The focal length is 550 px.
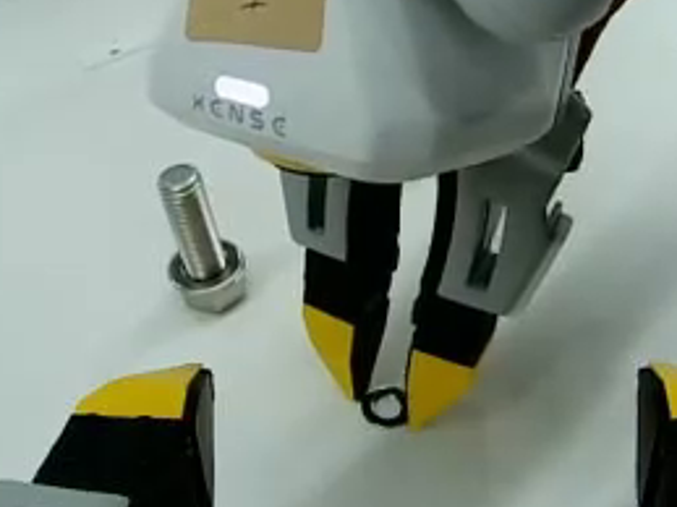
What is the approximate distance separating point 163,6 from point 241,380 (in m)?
0.569

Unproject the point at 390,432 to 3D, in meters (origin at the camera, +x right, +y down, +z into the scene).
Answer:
(0.018, 0.067, 0.198)

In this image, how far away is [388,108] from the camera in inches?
2.70

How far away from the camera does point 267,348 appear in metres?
0.233

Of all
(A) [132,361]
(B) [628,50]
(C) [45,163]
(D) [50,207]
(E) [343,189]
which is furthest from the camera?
(B) [628,50]

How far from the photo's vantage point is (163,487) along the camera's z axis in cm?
8.1

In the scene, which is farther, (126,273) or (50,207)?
(50,207)

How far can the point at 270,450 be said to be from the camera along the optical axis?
0.197 m

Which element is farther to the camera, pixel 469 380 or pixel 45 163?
pixel 45 163

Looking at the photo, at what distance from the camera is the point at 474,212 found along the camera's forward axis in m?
0.139

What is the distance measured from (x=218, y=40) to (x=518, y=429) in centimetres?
17.3

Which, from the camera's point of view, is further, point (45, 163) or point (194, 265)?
point (45, 163)

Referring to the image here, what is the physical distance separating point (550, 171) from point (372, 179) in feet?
0.222

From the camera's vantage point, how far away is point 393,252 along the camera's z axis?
183mm

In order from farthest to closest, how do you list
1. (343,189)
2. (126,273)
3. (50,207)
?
(50,207)
(126,273)
(343,189)

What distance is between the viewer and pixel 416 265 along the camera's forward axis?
0.262 m

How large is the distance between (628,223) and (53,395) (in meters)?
0.293

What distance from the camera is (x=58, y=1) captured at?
0.722 m

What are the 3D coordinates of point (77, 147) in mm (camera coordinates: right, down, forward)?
(-195, -69, 373)

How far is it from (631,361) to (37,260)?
0.301 meters

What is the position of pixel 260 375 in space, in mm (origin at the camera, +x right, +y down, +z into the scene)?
(-32, 51, 223)

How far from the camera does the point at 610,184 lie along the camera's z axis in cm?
29.1
